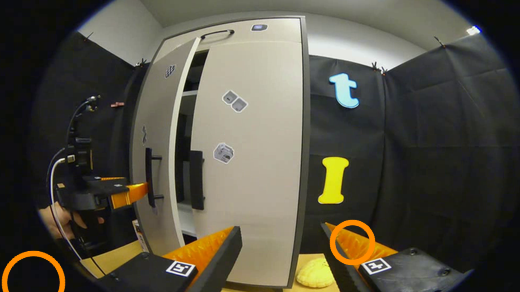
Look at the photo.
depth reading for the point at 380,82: 35.9 inches.
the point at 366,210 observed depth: 34.9 inches.
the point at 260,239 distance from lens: 13.4 inches.
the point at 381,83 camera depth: 35.8 inches.
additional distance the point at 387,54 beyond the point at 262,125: 24.3 inches.
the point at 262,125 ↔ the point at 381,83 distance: 44.4 inches.
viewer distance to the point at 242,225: 13.6 inches.
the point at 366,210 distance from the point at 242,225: 38.0 inches.
